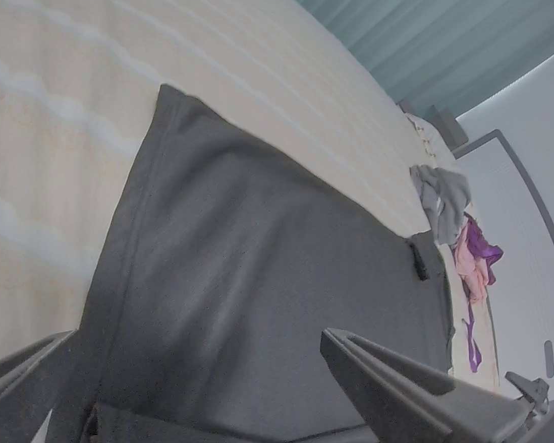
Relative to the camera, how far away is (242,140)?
0.194 m

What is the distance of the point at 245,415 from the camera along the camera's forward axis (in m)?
0.120

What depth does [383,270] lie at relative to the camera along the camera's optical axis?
0.310m

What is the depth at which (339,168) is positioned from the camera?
0.338m

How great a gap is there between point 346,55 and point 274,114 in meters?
0.903

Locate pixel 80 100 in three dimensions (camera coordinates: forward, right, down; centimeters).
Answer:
(11.7, -11.4, -7.4)

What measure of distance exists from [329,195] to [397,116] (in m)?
1.037

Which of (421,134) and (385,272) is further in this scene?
(421,134)

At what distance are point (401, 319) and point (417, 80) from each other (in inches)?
70.75

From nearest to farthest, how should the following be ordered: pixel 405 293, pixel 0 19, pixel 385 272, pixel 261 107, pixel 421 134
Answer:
pixel 0 19 → pixel 261 107 → pixel 385 272 → pixel 405 293 → pixel 421 134

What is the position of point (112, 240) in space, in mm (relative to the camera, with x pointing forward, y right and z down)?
(107, -77, 10)

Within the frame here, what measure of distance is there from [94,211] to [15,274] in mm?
48

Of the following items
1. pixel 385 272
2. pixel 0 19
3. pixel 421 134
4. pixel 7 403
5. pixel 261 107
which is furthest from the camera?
pixel 421 134

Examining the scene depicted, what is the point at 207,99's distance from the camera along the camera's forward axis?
0.669ft

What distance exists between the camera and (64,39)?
0.118 metres

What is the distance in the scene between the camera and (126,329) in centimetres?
9.5

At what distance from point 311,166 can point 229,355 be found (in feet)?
0.691

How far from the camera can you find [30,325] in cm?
7.0

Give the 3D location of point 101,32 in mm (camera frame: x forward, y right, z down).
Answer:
(144, -129, -152)

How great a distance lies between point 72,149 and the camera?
106 millimetres

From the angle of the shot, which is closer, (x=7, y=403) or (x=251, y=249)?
(x=7, y=403)

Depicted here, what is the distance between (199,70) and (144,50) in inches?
2.15

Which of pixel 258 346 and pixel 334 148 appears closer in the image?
pixel 258 346
